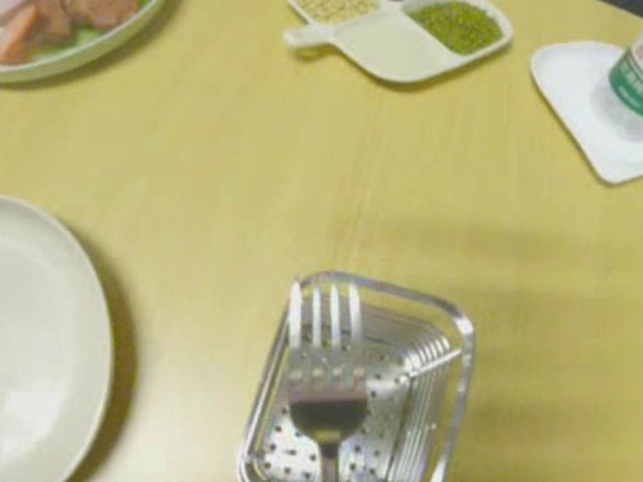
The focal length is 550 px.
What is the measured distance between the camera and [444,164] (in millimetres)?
367

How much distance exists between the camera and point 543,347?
1.023 ft

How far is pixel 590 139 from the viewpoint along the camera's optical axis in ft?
1.247

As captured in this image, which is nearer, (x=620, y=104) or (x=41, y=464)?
(x=41, y=464)

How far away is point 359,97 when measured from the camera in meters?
0.389

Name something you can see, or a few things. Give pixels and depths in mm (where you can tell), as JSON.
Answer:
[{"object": "plate", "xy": [25, 370], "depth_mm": 277}, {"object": "fork", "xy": [327, 380]}, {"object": "wire holder", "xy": [426, 380]}]

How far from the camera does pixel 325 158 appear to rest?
363mm

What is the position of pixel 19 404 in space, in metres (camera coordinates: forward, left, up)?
(0.269, 0.176, -0.103)

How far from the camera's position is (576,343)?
0.314m

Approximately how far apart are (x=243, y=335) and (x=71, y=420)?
11.3 cm

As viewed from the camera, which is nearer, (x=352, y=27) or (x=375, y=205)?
(x=375, y=205)

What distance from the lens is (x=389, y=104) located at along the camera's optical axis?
388 mm

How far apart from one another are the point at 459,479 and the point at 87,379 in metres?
0.216

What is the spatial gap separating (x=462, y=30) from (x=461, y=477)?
0.381 meters

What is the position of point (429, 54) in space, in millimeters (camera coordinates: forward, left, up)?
(397, -81, 167)

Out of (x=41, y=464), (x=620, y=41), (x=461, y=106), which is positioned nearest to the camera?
(x=41, y=464)

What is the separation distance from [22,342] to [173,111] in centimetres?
20.6

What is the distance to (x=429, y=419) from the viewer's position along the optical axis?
270 mm
